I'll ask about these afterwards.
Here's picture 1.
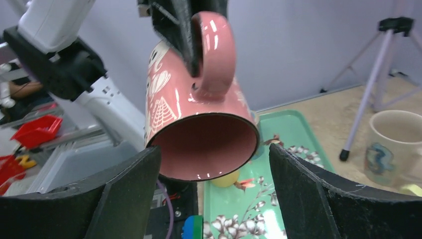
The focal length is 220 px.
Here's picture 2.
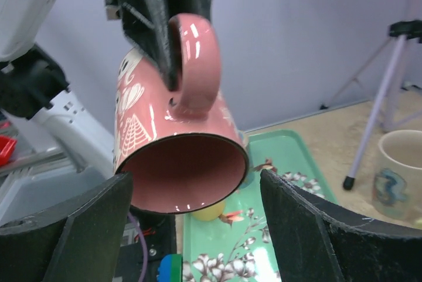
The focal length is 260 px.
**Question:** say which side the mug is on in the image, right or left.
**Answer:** right

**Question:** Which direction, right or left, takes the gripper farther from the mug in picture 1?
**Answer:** left

